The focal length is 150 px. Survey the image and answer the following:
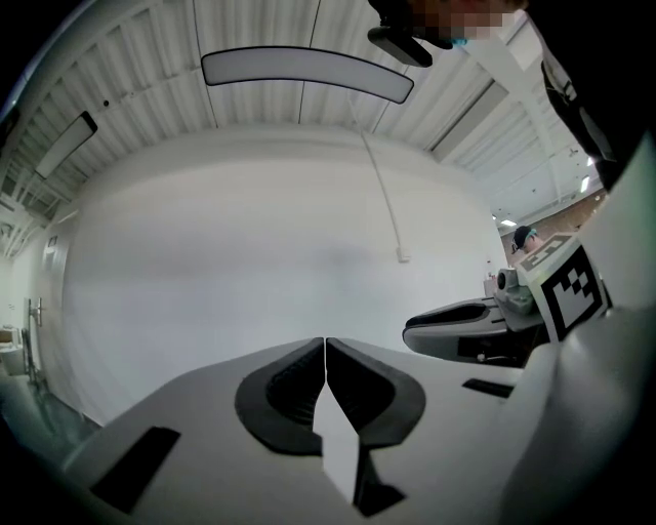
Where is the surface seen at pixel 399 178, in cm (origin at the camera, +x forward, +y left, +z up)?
(104.3, -55.7, 64.5)

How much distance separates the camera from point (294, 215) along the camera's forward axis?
81.5 centimetres

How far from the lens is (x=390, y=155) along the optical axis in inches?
44.00

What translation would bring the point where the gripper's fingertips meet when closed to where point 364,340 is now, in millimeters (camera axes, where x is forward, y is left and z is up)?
(574, -172, -323)

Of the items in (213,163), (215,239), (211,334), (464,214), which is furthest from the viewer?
(464,214)

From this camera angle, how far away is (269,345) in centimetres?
61.8

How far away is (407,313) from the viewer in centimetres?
75.8

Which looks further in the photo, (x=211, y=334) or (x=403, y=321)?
(x=403, y=321)

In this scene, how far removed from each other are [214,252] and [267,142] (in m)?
0.92

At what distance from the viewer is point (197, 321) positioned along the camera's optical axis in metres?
0.58

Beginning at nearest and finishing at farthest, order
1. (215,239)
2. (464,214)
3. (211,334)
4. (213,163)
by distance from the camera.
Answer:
(211,334), (215,239), (213,163), (464,214)

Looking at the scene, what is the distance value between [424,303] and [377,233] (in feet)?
1.61

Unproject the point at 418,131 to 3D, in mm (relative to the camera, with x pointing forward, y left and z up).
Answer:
(1111, -899, 1284)

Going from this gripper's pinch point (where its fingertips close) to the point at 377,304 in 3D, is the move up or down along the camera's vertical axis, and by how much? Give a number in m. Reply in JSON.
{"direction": "down", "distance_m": 0.157}

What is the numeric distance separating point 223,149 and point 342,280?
129.7cm

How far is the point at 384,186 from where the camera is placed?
990 millimetres

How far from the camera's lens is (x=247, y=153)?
0.91 m

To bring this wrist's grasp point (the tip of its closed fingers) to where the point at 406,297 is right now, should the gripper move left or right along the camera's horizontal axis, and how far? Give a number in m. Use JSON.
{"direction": "right", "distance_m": 0.427}

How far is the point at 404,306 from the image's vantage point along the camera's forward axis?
76.7cm

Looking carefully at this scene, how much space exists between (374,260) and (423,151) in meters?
1.48

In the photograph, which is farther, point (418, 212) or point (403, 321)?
point (418, 212)

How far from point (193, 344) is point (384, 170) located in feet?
5.29

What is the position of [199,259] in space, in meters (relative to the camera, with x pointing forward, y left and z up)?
(0.666, 0.657, 0.014)

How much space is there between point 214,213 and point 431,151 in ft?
6.88

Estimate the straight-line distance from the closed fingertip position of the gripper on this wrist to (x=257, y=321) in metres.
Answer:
0.66

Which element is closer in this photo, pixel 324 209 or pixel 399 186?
pixel 324 209

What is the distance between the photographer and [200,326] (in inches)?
22.93
